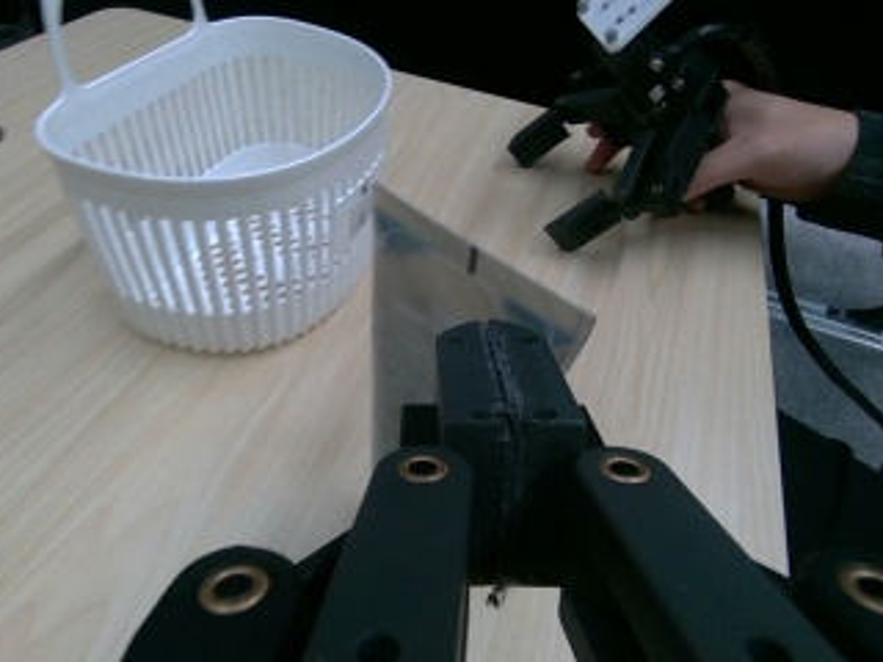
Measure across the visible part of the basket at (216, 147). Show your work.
Physical size: about 12.0 cm
Edge pixels: (57, 169), (371, 184)
Size in the image = sqrt((371 - 57)^2 + (184 - 169)^2) = 314 px
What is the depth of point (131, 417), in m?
0.26
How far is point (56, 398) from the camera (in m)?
0.26
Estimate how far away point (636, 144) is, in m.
0.34
